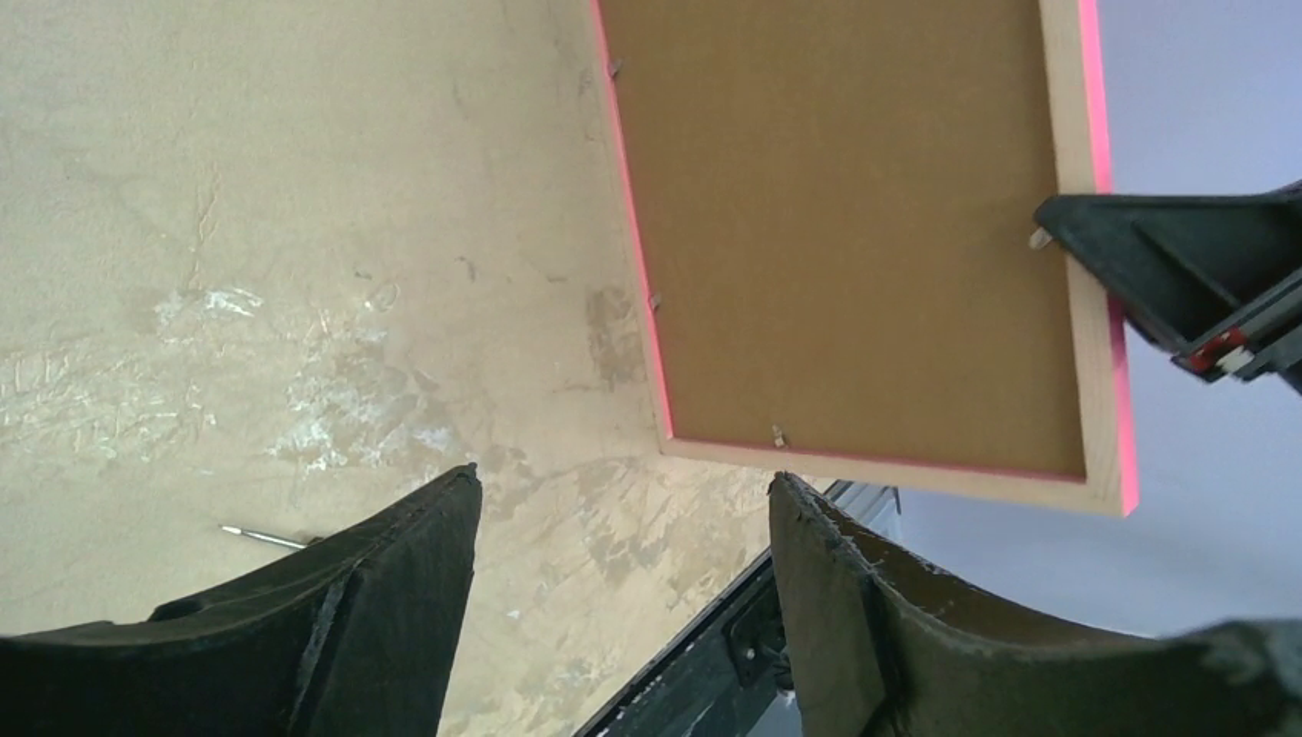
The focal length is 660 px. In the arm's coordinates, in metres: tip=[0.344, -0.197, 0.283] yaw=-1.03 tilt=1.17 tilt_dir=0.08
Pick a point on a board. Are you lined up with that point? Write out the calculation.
Board: pixel (883, 349)
Going straight down, the gripper lands at: (256, 469)
Gap right in the picture ≈ 0.247 m
Gap up in the picture ≈ 0.068 m
Picture right, in the arm's axes = (cos(yaw), sin(yaw)) = (cos(-1.03), sin(-1.03)) = (0.515, -0.857)
Picture up, in the arm's axes = (-sin(yaw), cos(yaw)) = (0.857, 0.515)
Move = gap right × picture right + gap up × picture up = 0.247 × (0.515, -0.857) + 0.068 × (0.857, 0.515) = (0.185, -0.177) m
New position = tip + move = (0.344, -0.197) + (0.185, -0.177) = (0.529, -0.374) m
Length of the move = √(0.185² + (-0.177)²) = 0.256 m
Lined up (within 0.02 m)? 0.256 ≥ 0.02, so no
